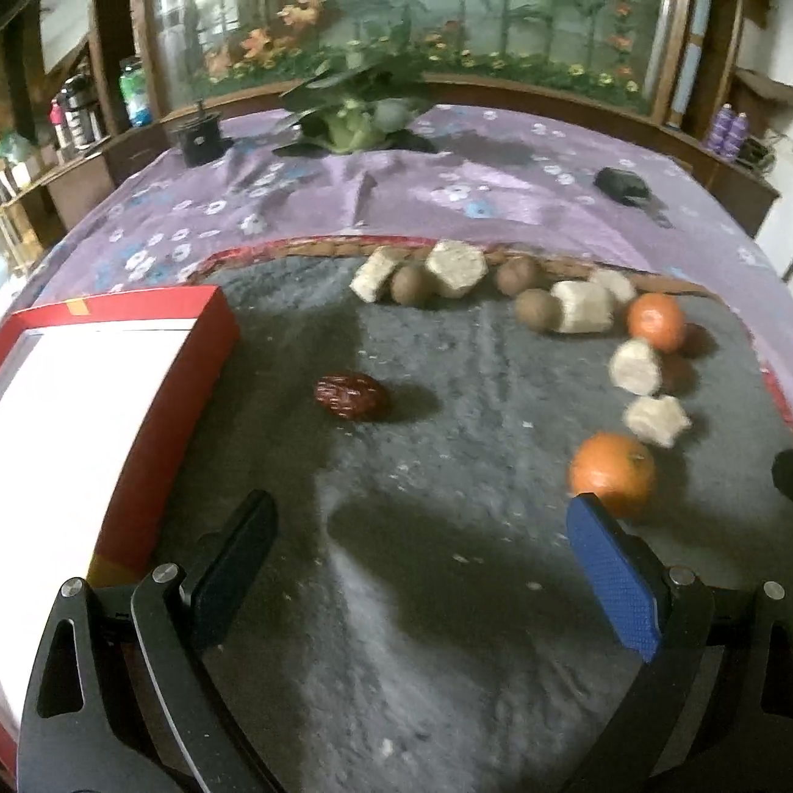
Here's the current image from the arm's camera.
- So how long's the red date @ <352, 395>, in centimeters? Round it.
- That's around 3 centimeters.
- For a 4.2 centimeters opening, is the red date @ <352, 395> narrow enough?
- Yes
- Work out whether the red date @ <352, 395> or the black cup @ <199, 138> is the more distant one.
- The black cup.
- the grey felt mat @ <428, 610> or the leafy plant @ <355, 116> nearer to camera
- Looks like the grey felt mat.
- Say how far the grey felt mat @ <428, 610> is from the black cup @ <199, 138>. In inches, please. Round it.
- roughly 21 inches
